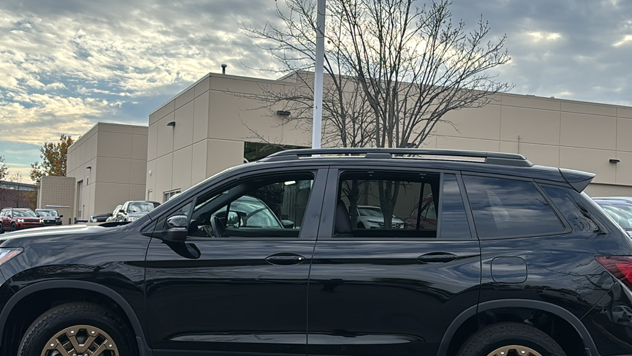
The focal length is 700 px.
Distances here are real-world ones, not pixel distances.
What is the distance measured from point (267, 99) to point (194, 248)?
18916 mm

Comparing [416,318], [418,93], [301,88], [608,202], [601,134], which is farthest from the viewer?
[601,134]

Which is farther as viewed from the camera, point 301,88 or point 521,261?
point 301,88

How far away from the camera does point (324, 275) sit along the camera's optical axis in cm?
462

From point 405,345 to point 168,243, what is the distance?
174 centimetres

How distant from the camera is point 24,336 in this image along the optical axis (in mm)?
4771

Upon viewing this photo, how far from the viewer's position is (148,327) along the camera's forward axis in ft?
15.5

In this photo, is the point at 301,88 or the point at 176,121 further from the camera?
the point at 176,121

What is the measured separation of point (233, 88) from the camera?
107ft

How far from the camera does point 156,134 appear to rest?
141 feet

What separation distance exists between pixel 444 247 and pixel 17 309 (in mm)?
2994

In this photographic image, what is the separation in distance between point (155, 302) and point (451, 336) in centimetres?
199

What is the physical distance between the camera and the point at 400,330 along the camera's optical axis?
459 centimetres

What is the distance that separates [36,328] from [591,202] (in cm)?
392

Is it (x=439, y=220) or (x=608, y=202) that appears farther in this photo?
(x=608, y=202)

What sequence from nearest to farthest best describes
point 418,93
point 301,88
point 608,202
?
point 608,202 < point 418,93 < point 301,88

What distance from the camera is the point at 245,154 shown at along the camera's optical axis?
3337 cm

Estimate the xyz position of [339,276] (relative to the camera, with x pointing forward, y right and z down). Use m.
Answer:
(4.61, 0.16, 0.65)

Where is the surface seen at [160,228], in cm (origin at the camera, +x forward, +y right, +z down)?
(483, -108, 35)

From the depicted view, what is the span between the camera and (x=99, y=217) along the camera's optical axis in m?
13.3

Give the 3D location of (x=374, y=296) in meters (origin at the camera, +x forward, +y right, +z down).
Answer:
(4.60, 0.38, 0.78)

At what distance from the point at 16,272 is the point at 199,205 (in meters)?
1.33

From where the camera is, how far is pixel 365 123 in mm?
19409
